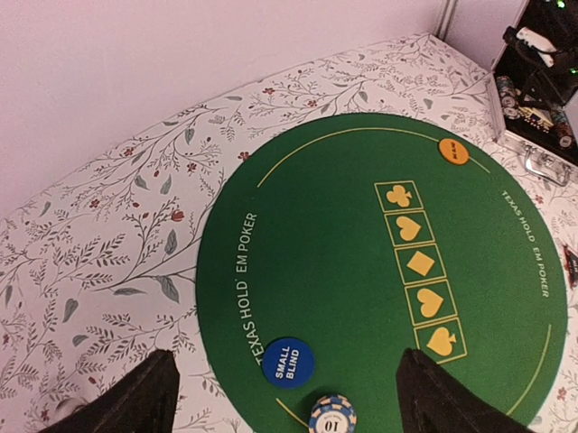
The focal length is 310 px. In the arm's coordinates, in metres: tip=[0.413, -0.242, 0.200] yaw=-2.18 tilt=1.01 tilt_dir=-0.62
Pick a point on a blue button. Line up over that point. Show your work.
Blue button: pixel (287, 358)
Where the gripper would land: (282, 379)
Offset right in the image: about 0.004 m
Offset up in the image: about 0.020 m
Image right, in the arm's axes = (cos(yaw), sin(yaw)) = (cos(-2.18), sin(-2.18)) = (-0.572, -0.820)
Image up, in the arm's axes = (-sin(yaw), cos(yaw)) = (0.820, -0.572)
Move = offset right * image right + offset up * image up = 0.004 * (-0.572, -0.820) + 0.020 * (0.820, -0.572) = (0.014, -0.015) m
Target = tip + move = (0.413, -0.242) + (0.014, -0.015) = (0.427, -0.257) m
Length of the move = sqrt(0.014^2 + (-0.015)^2) = 0.021 m
Already lined up (within 0.02 m)? 0.021 >= 0.02, so no
